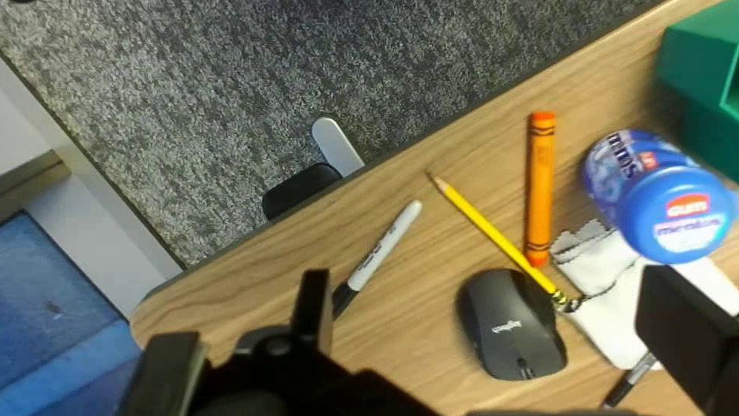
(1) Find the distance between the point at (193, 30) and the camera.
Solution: 1.050m
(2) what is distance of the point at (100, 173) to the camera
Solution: 1.171m
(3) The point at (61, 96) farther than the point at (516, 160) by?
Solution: 0.735m
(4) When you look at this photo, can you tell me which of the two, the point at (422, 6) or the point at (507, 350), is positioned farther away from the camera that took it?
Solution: the point at (422, 6)
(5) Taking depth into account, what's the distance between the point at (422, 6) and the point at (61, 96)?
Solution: 0.709m
